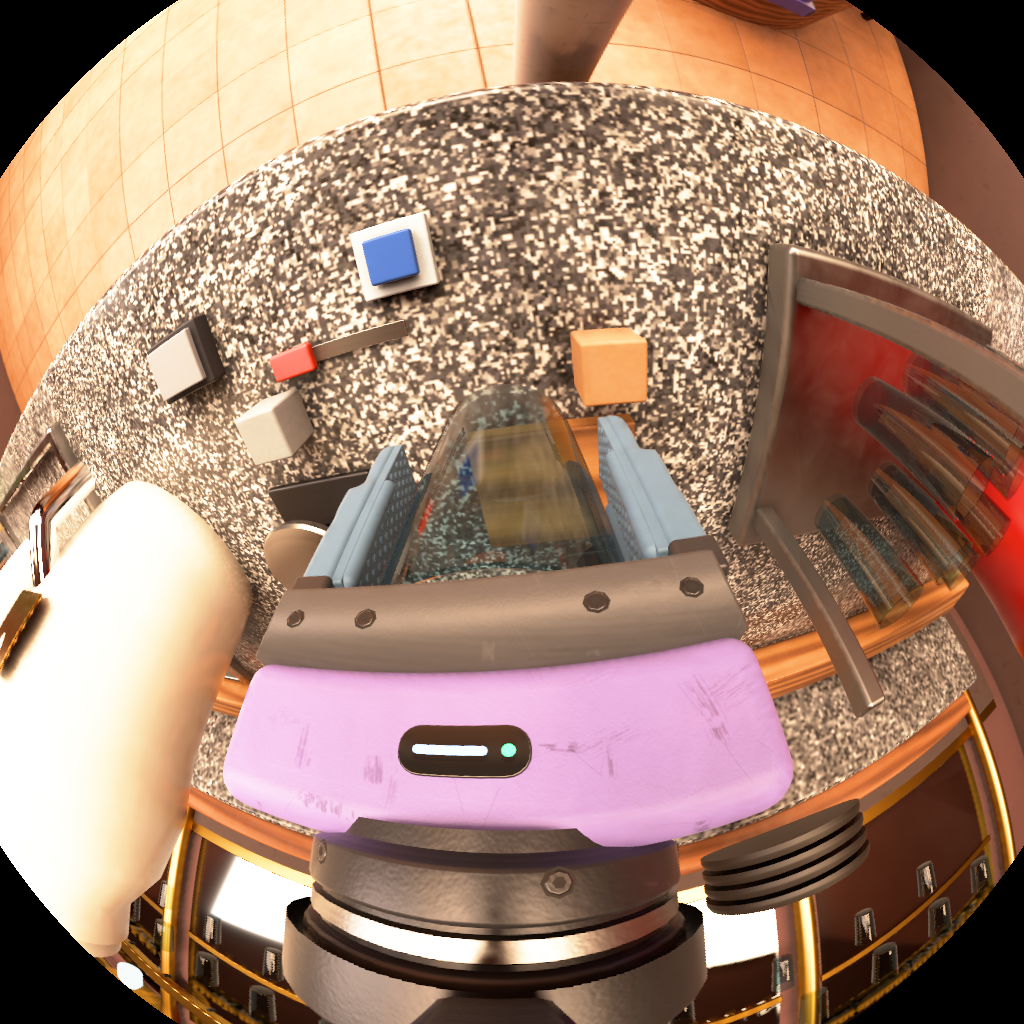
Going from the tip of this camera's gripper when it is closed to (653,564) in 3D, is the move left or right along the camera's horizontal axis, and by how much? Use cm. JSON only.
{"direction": "right", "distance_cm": 3.0}

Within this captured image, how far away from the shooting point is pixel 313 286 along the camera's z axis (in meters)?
0.237

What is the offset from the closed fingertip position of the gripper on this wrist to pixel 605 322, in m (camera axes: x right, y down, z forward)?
(0.080, -0.132, 0.114)

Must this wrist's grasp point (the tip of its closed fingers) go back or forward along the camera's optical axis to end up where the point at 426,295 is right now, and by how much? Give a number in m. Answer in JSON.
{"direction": "forward", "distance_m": 0.100}

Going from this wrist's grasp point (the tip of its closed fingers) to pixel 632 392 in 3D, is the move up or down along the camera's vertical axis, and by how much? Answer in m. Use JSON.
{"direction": "up", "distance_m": 0.067}

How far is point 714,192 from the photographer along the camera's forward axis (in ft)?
0.606

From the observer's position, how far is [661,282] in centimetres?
24.1

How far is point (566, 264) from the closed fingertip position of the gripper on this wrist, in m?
0.194

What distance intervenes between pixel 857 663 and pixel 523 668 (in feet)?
1.029

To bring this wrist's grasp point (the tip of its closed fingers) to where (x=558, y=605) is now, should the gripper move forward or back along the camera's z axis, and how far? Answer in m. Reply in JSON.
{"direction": "back", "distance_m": 0.090}

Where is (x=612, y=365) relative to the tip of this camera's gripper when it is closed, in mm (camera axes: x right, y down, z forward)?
(75, -82, 90)

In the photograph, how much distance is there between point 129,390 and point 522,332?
487 millimetres

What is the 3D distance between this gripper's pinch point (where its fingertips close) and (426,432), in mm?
199

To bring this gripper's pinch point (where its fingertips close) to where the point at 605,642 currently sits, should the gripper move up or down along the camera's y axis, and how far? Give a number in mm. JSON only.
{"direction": "down", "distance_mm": 43}

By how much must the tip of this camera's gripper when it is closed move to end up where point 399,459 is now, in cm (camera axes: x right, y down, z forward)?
(-4.1, 0.1, -1.1)

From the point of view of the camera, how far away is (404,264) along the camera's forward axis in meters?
0.218

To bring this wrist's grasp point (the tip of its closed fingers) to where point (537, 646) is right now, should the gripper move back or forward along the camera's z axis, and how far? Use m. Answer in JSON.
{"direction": "back", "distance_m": 0.096}

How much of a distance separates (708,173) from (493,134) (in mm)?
171

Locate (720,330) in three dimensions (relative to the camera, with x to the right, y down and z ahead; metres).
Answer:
(0.184, -0.161, 0.262)

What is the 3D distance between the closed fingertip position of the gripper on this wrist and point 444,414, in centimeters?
18.8
